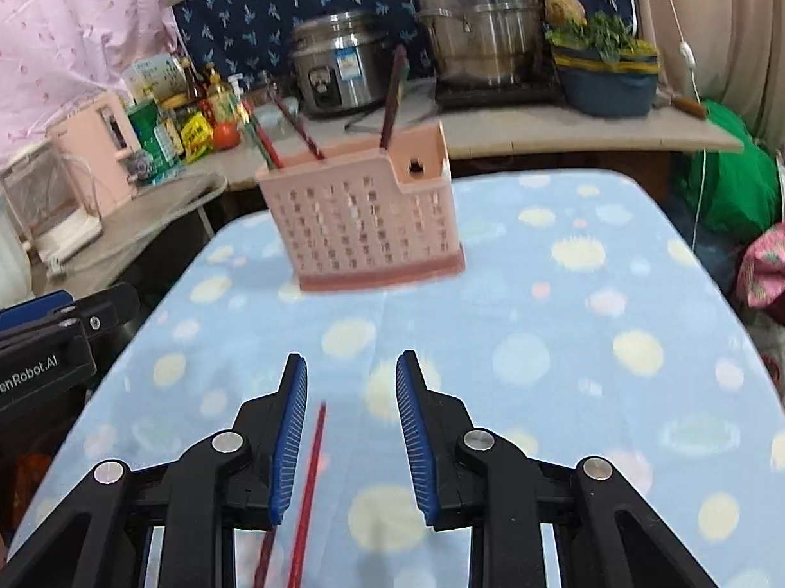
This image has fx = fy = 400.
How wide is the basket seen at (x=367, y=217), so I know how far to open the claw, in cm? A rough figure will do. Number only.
18

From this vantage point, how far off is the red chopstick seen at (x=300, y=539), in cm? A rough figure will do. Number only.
22

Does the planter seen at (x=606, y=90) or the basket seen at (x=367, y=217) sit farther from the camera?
planter

